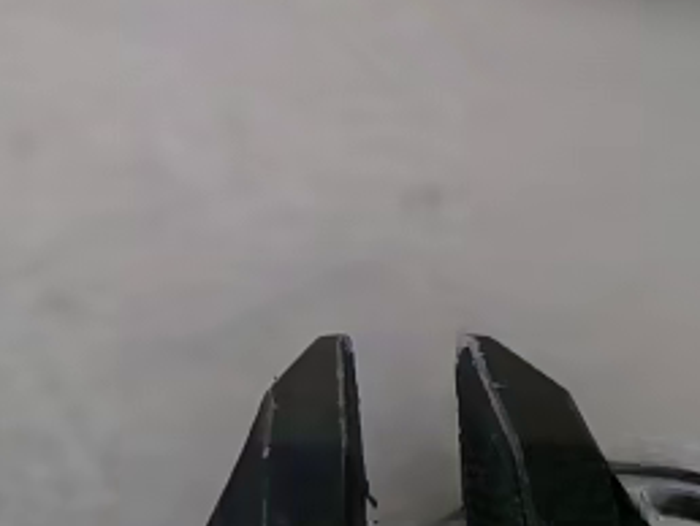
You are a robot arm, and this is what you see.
What's the distance to pixel (55, 440) from the camera position (cm)? Just the number.
Answer:
17.7
From this vantage point, how far off is pixel (14, 372) (cm)? Just the number.
Answer:
18.5
Camera distance of pixel (497, 516) (cm)? Just the number.
Answer:
8.3
Estimate depth: pixel (52, 275). I need it in cm. Just the number.
Answer:
20.2
Who's farther from the camera here, pixel (573, 446) or pixel (31, 321)?
Answer:
pixel (31, 321)
